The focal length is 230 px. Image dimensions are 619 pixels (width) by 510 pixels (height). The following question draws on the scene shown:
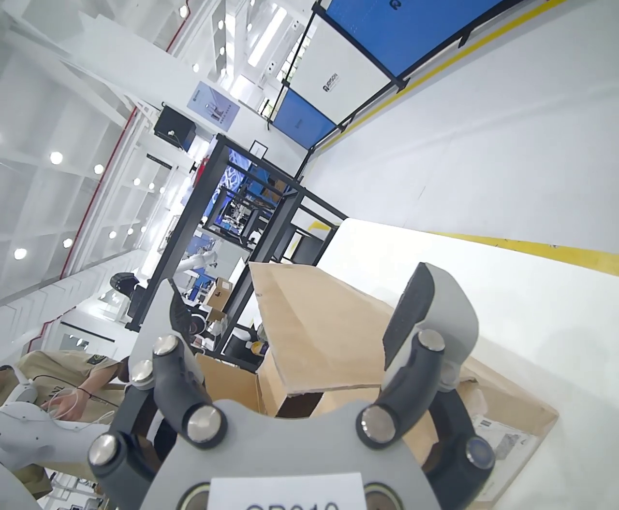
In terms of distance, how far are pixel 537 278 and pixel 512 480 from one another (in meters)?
0.206

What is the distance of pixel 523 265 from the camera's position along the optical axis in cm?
26.6

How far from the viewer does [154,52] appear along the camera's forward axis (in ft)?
8.956

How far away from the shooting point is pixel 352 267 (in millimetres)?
614

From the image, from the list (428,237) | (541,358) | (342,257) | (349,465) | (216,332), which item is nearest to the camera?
(349,465)

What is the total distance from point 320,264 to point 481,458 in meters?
0.737

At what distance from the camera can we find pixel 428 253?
1.340ft

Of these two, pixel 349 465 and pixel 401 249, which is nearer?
pixel 349 465

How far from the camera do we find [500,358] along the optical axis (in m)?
0.251

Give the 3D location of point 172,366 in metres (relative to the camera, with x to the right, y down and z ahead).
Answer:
(-0.039, 0.034, 0.075)

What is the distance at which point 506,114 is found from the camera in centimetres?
109.9

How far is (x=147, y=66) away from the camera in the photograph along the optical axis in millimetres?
2781

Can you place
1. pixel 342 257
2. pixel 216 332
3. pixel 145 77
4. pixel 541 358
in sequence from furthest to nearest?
pixel 145 77 → pixel 216 332 → pixel 342 257 → pixel 541 358

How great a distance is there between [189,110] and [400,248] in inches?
142.27

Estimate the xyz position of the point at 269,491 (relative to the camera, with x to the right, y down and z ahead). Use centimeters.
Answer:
(-0.6, 4.9, 4.9)

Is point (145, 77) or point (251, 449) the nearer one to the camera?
point (251, 449)

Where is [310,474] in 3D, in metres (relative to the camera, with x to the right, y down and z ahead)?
(0.003, 0.048, 0.051)

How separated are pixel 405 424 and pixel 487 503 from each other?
11.15 inches

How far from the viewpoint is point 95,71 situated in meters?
2.705

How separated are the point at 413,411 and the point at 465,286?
34.0 cm

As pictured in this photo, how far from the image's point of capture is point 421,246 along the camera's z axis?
43.1 cm

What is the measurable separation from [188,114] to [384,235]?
3.562 meters

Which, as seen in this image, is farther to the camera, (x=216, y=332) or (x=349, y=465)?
(x=216, y=332)
